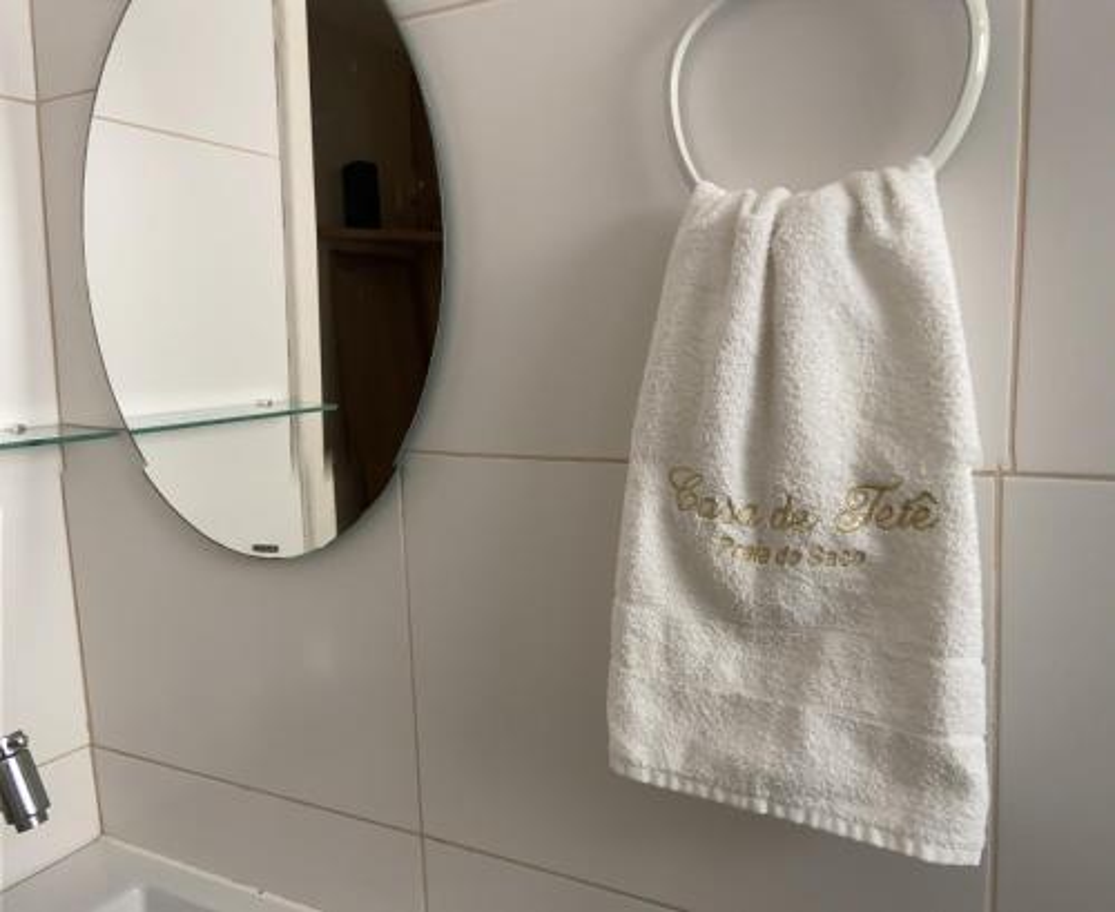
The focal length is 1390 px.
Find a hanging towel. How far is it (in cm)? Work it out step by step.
Position in the image: (810, 520)
Endpoints: (803, 199), (817, 828)
Size in pixels = √((817 - 803)² + (828 - 199)²) = 629 px
True size ≈ 36.2 cm
Depth = focal length · true size / size in pixels = 1390 · 36.2 / 629 = 80.0 cm
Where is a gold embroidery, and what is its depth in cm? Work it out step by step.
Position in the image: (803, 520)
Endpoints: (679, 509), (937, 522)
Size in pixels = √((937 - 679)² + (522 - 509)²) = 258 px
True size ≈ 14.8 cm
Depth = focal length · true size / size in pixels = 1390 · 14.8 / 258 = 79.7 cm
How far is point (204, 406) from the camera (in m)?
1.082
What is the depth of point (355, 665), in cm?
102.9
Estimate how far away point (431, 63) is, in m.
0.938
